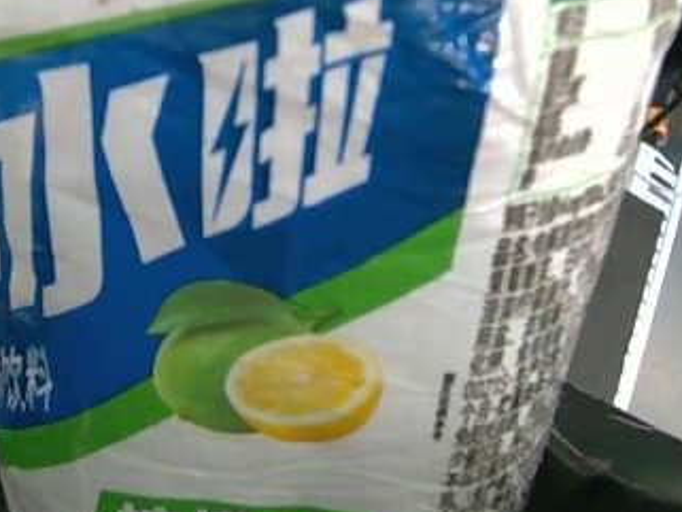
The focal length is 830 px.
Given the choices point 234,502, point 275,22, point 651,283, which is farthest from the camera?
point 651,283

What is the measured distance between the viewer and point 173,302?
0.212 ft

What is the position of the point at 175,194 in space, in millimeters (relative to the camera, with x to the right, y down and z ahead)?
(-12, -5, 60)

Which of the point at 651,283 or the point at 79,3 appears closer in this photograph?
the point at 79,3

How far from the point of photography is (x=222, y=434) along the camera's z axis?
0.233 ft

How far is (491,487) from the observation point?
7.9 centimetres

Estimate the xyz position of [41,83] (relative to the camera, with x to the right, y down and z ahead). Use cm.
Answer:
(-2.2, -1.3, 5.9)

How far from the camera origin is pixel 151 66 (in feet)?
0.185

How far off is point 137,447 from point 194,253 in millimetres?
21

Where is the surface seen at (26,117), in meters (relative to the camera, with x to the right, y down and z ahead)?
(-0.024, -0.010, 0.060)

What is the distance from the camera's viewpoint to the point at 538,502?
0.295ft

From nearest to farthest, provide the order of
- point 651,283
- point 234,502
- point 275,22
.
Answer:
1. point 275,22
2. point 234,502
3. point 651,283

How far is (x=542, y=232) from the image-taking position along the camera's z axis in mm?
64

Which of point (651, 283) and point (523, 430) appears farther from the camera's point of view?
point (651, 283)

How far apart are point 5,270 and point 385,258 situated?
0.031 metres

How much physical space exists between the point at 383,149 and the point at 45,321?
0.105ft

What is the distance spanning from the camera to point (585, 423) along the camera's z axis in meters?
0.094

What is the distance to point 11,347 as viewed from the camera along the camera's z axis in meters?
0.071

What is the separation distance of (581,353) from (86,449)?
413mm

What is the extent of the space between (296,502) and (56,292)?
29 millimetres

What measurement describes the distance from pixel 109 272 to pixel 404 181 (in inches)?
0.95

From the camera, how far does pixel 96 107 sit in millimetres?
58
